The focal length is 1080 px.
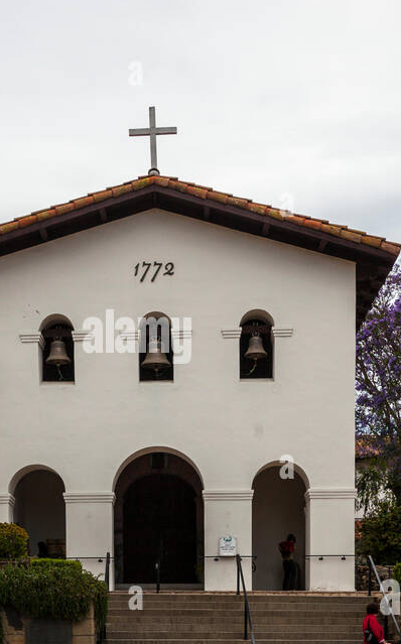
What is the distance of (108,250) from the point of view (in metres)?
21.5

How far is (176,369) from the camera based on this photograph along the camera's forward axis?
21038 mm

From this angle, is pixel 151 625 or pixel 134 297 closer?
pixel 151 625

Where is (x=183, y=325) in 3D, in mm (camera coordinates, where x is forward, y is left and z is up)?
(21158, 329, -64)

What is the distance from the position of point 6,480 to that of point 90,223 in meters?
5.32

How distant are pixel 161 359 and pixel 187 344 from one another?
2.48 feet

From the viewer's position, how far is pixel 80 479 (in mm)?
20758

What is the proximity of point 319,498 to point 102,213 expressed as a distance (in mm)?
6953

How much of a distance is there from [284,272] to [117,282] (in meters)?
3.29

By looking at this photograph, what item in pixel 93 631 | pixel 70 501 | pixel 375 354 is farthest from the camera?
pixel 375 354

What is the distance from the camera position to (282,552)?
70.8 ft

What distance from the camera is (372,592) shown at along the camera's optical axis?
19.5 metres

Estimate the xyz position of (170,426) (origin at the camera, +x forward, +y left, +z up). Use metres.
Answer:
(20.81, 0.58, -2.03)

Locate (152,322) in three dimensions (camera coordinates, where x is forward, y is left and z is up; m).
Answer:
(21.16, 0.94, 0.00)

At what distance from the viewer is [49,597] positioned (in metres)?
16.0

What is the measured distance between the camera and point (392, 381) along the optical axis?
3275 centimetres

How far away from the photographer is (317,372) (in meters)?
21.1

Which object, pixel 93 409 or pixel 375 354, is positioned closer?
pixel 93 409

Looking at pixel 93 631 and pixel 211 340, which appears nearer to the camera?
pixel 93 631

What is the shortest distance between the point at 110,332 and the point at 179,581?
549 cm

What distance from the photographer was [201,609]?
18281mm

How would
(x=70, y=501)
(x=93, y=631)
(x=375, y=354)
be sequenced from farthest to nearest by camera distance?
(x=375, y=354) > (x=70, y=501) > (x=93, y=631)

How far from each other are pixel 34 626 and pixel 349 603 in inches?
227
